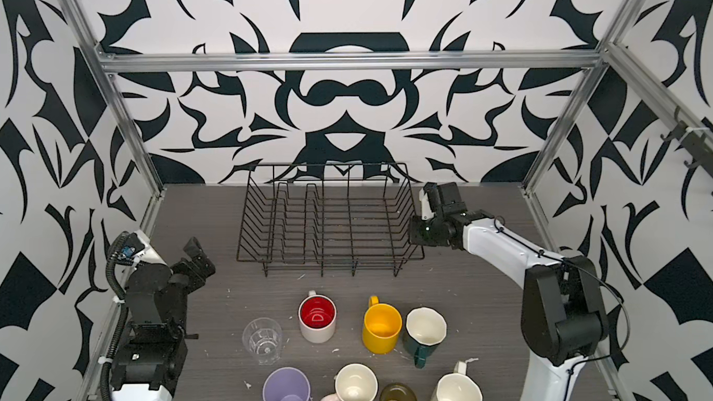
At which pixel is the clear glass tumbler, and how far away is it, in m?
(262, 339), 0.910 m
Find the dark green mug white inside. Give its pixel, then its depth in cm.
(427, 326), 85.4 cm
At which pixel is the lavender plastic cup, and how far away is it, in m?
(286, 393), 0.836 m
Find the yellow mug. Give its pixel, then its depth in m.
(382, 324), 0.914 m
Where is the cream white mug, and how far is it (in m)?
(457, 398), 0.832 m
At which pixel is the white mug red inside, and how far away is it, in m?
(316, 313), 0.937 m
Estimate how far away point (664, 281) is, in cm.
80.7
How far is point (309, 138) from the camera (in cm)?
114.7
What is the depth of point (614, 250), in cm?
91.9
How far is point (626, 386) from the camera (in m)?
0.889
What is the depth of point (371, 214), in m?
1.141
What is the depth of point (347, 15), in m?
0.896
